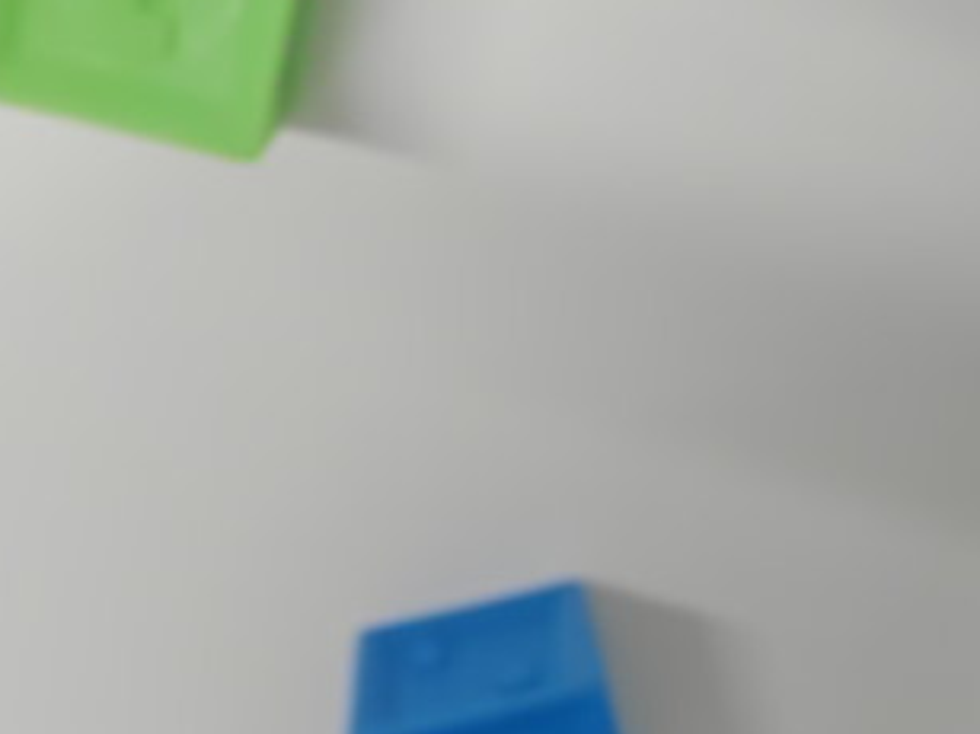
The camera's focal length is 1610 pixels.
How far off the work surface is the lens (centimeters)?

It's 34.4 cm up.

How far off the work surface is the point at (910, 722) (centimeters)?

It's 0.0 cm up.

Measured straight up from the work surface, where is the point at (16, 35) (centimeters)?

Its height is 5.0 cm.

